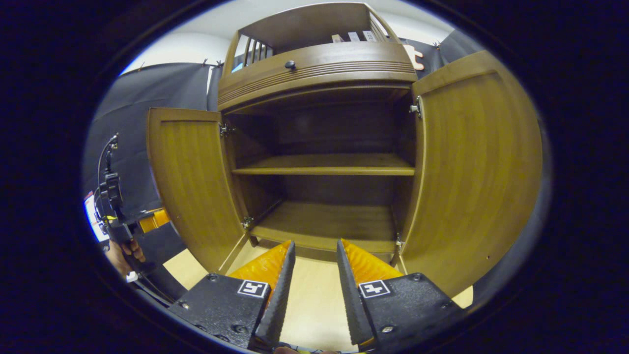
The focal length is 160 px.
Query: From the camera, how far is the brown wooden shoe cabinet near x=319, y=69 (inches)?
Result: It's roughly 10.9 inches from the lens.
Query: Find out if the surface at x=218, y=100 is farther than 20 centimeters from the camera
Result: yes
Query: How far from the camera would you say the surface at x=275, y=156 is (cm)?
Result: It's about 63.5 centimeters away.
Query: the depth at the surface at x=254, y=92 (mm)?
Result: Close to 336 millimeters.
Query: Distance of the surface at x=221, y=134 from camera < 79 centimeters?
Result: yes
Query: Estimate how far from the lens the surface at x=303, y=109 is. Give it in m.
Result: 0.572 meters or so.
